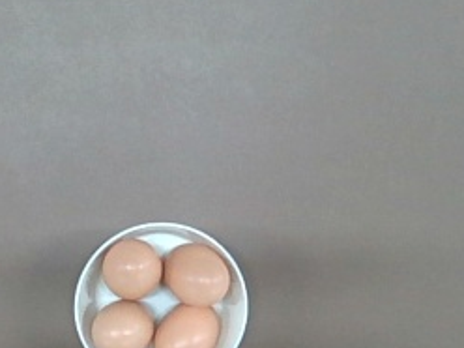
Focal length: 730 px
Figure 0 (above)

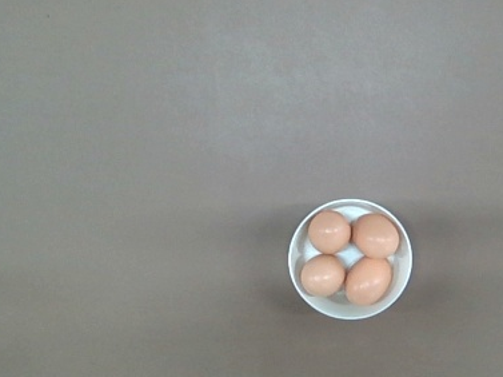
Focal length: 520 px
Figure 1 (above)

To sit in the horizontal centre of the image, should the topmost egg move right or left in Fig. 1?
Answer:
Left
